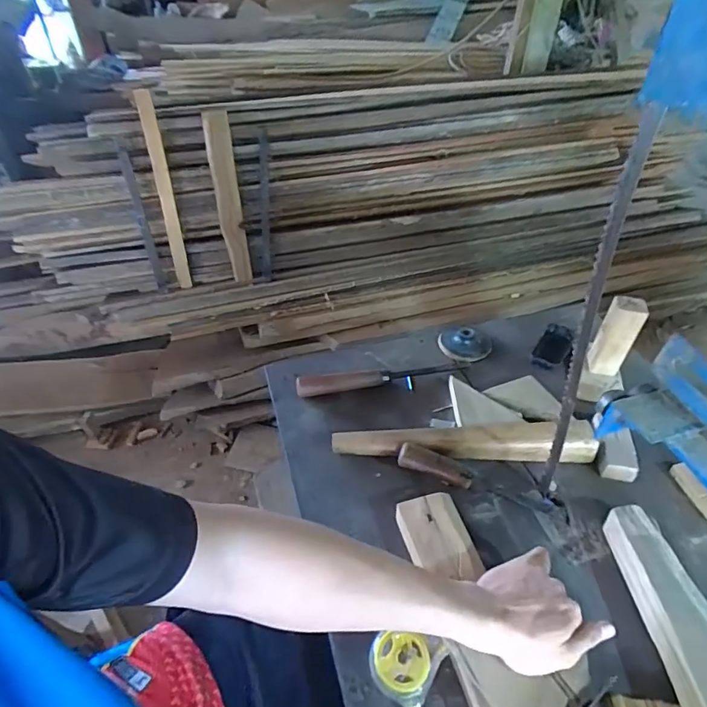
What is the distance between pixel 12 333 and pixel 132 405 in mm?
523

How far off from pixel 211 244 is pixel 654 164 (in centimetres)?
162.5

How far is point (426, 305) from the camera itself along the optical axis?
5.615 feet

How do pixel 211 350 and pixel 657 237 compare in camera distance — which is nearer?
pixel 211 350

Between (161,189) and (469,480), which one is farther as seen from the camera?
(161,189)

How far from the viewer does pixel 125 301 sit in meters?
1.565

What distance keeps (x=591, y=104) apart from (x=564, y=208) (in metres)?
0.409

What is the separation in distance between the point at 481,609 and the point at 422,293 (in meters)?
1.352

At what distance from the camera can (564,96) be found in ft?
5.611

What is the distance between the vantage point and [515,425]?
2.283ft

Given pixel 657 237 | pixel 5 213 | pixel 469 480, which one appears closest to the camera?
pixel 469 480

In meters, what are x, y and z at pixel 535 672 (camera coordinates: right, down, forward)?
(0.167, 0.292, 0.442)

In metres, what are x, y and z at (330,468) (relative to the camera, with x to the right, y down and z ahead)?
(-0.033, 0.163, 0.686)

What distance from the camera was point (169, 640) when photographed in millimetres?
506

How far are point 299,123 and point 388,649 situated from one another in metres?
1.539

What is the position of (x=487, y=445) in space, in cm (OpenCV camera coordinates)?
(18.4, 12.7, 66.4)

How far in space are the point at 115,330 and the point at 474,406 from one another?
1509 millimetres

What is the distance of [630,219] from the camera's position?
6.094 feet

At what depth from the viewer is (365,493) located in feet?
2.137

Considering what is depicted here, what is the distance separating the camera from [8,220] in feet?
4.991

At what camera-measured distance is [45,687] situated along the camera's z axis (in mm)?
265

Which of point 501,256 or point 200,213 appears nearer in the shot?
point 200,213

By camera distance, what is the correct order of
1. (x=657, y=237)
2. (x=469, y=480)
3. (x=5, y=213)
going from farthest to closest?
1. (x=657, y=237)
2. (x=5, y=213)
3. (x=469, y=480)
